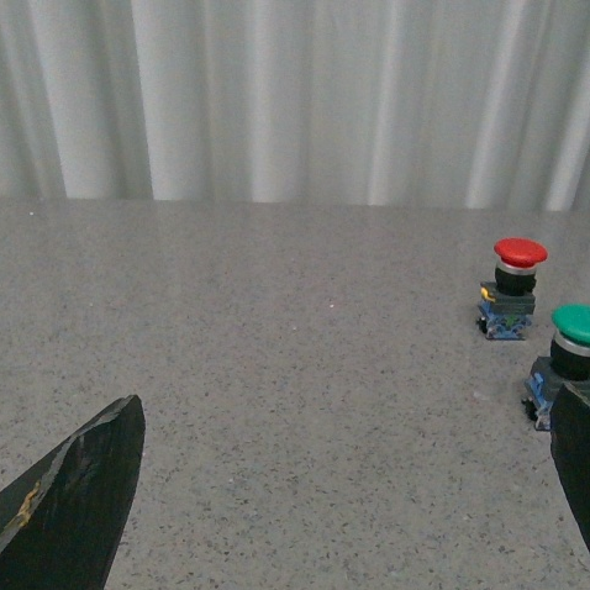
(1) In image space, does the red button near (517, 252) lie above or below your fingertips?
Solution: above
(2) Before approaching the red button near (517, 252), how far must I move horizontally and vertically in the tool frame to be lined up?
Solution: 15.8 centimetres to the right, 7.9 centimetres down
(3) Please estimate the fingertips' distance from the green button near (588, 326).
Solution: 23.6 centimetres
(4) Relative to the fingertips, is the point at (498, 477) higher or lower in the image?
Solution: lower
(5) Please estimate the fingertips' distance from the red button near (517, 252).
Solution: 31.0 centimetres
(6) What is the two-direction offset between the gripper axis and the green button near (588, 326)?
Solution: 15.8 centimetres to the right, 8.0 centimetres down
